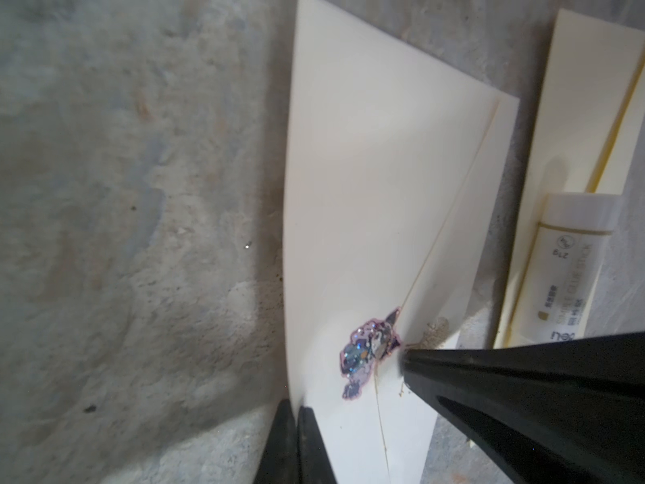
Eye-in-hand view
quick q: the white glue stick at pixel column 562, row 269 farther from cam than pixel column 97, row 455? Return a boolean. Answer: true
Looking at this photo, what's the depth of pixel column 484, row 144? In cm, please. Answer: About 12.3cm from the camera.
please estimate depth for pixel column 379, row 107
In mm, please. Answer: It's about 92mm away.
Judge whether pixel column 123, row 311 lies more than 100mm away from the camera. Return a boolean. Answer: false
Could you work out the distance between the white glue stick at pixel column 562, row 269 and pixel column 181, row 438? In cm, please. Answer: That's roughly 18.6cm.
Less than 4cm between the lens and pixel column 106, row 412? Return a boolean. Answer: false
